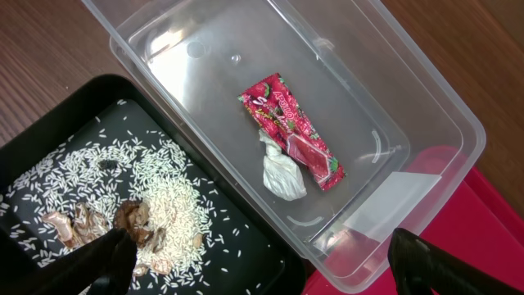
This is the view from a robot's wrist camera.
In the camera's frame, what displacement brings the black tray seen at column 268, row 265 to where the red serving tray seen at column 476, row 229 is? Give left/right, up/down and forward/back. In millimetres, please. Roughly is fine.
right by 258; up by 23; forward by 48
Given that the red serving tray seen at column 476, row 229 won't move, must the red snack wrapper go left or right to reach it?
right
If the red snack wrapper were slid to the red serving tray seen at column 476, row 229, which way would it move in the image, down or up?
down
